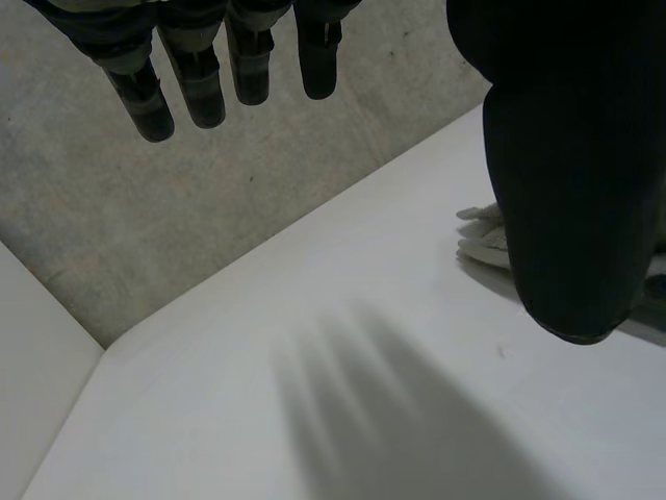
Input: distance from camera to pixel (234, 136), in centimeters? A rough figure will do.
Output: around 65 centimeters
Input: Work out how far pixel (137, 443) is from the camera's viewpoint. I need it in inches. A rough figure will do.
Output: around 14 inches
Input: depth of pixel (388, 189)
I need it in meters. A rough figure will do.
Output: around 0.59 meters
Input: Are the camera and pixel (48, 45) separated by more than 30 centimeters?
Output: yes
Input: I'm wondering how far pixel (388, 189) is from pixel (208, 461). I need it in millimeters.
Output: around 425 millimeters
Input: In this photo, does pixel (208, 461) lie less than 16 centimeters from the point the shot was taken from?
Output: no
